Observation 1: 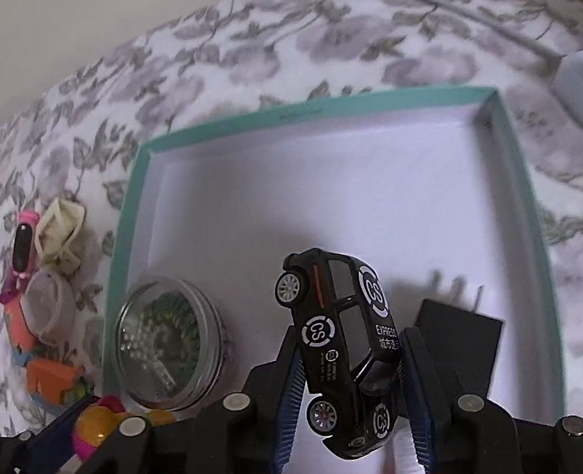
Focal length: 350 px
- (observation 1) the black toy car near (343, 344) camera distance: 0.101 metres
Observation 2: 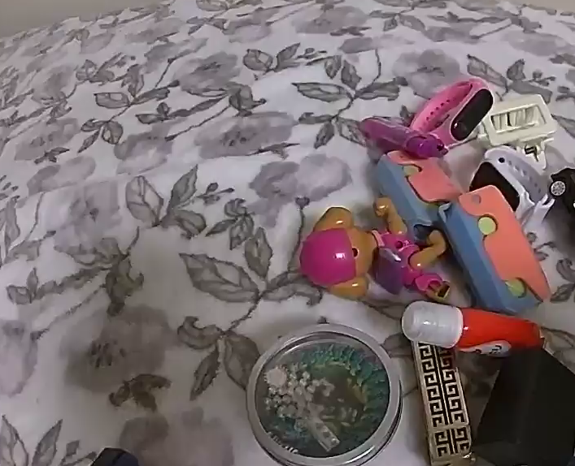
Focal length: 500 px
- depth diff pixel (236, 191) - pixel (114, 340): 0.062 metres
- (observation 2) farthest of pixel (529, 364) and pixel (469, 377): Pixel (469, 377)
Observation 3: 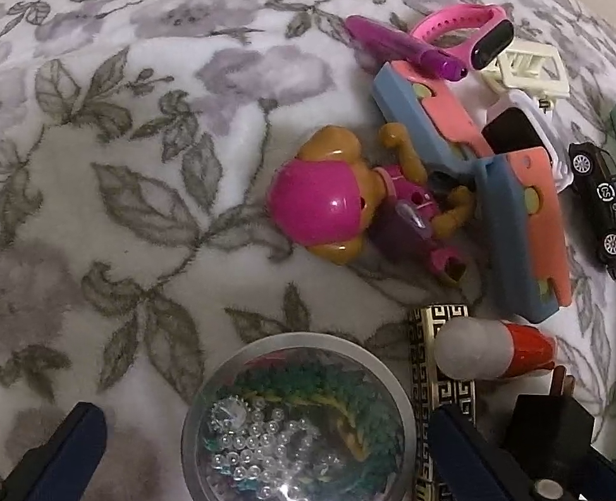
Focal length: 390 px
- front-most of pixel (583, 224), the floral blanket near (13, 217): The floral blanket near (13, 217)
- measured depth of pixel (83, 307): 0.132 metres
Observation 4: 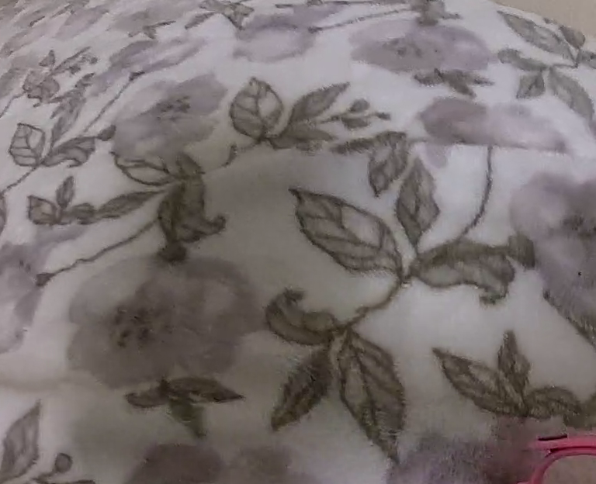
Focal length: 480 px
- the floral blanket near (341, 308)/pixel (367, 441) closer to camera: Pixel (367, 441)
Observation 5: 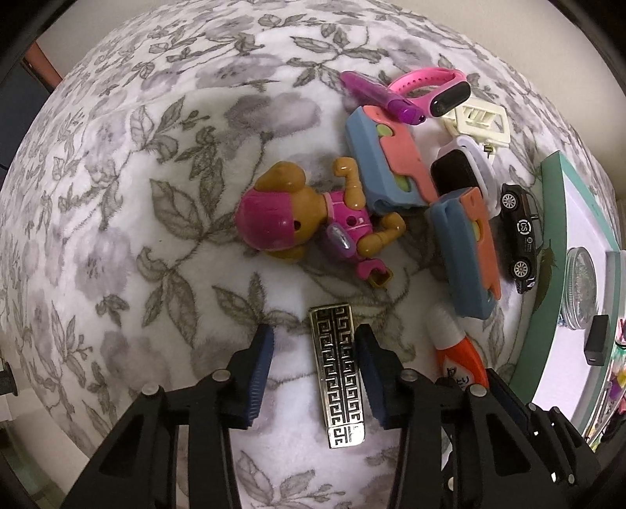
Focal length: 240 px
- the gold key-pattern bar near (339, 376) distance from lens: 0.114 metres
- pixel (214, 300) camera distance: 0.125 metres
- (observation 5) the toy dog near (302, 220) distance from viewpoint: 0.101 metres
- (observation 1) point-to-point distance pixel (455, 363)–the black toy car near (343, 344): 0.056 metres
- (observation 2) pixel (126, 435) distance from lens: 0.242 metres
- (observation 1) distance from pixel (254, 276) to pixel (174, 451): 0.129 metres
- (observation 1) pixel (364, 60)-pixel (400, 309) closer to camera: Pixel (400, 309)
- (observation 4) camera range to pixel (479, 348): 0.142 metres
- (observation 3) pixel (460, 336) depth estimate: 0.103 metres
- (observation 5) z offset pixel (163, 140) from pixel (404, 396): 0.065 metres
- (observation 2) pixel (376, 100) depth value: 0.389 metres
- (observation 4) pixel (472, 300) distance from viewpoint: 0.152 metres
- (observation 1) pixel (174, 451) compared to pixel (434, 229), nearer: Pixel (174, 451)
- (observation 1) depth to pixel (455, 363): 0.122 metres
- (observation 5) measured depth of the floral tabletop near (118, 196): 0.129 metres
